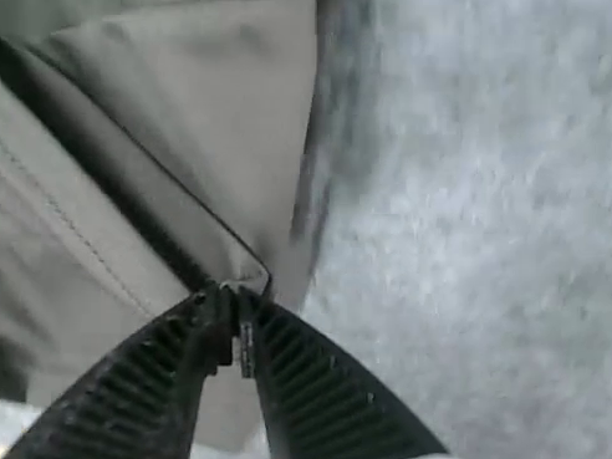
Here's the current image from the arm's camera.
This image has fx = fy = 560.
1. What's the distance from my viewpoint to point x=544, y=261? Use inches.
About 7.4 in
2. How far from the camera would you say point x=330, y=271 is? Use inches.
About 7.4 in
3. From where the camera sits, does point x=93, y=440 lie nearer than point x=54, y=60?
Yes
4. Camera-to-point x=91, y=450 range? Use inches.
About 3.2 in
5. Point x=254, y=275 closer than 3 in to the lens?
No
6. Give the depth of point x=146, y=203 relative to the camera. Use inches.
About 6.5 in
